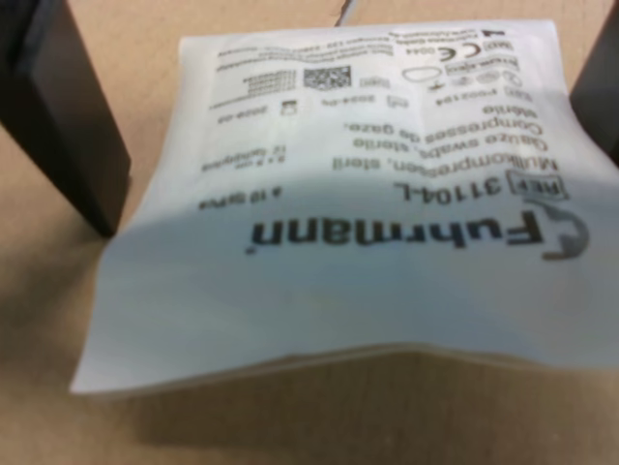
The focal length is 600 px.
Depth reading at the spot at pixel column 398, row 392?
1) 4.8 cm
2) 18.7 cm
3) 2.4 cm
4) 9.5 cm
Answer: 4) 9.5 cm
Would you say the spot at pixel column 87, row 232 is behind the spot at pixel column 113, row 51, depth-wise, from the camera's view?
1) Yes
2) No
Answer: 2) No
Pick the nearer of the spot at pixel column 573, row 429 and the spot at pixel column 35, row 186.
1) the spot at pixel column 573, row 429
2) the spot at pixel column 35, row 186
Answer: 1) the spot at pixel column 573, row 429
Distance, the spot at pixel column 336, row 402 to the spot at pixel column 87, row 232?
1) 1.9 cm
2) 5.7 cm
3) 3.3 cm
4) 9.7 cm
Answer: 2) 5.7 cm
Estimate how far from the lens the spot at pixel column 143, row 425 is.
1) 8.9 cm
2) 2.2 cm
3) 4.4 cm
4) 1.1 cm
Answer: 1) 8.9 cm
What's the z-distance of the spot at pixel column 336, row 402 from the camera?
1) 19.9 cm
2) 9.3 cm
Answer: 2) 9.3 cm
